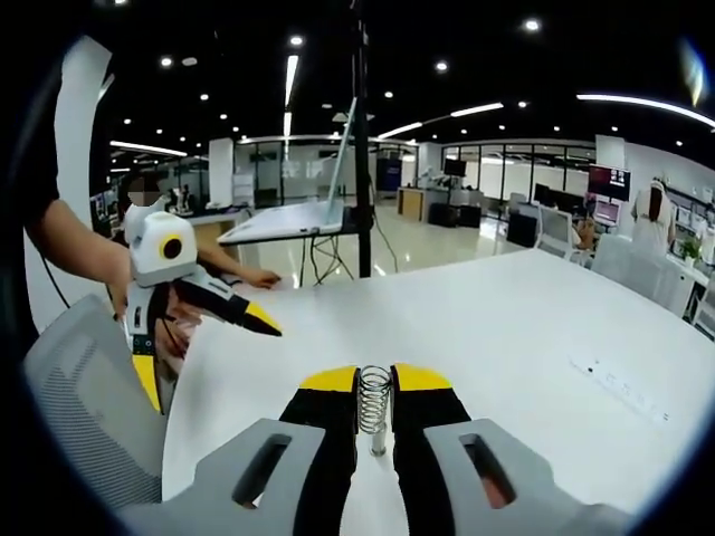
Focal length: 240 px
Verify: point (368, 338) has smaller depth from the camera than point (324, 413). No
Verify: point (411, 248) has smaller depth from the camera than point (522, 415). No
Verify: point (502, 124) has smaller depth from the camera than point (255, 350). No
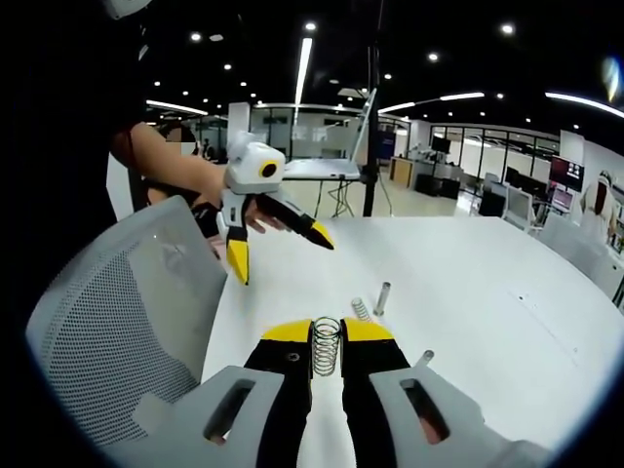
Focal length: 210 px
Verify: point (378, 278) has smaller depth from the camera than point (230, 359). No
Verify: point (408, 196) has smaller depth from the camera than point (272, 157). No
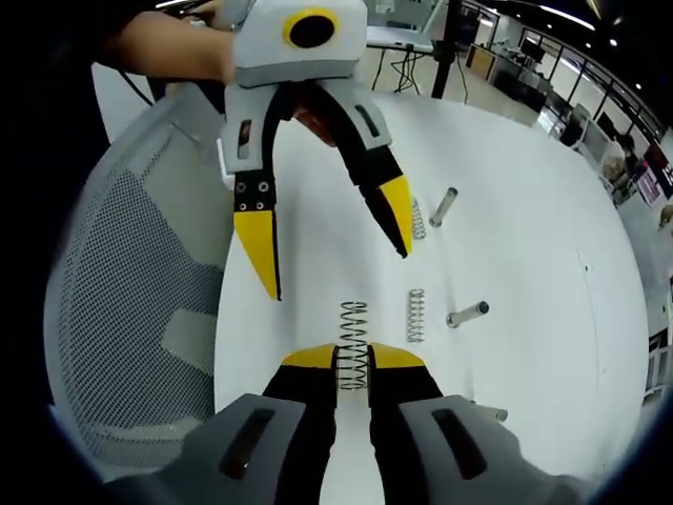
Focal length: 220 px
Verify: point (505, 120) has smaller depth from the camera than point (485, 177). No
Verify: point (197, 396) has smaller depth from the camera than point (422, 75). Yes
